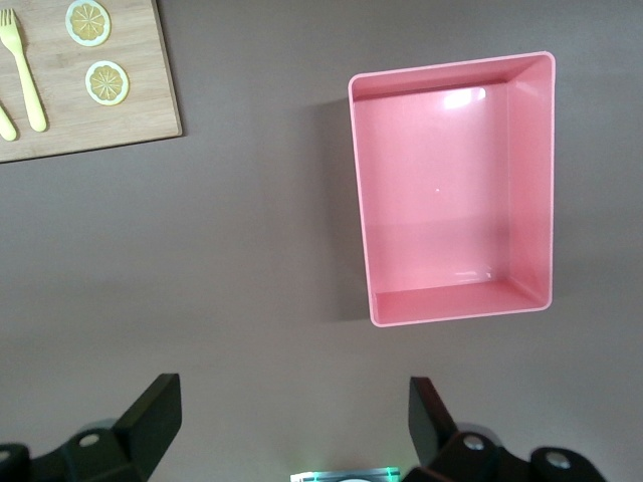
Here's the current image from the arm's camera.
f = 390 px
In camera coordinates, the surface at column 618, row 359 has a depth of 0.643 m.
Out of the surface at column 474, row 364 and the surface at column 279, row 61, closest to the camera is the surface at column 279, row 61.
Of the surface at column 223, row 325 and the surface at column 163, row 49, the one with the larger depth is the surface at column 223, row 325.
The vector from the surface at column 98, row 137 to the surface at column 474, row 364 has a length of 0.687 m.
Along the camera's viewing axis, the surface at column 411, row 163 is 0.578 m out.
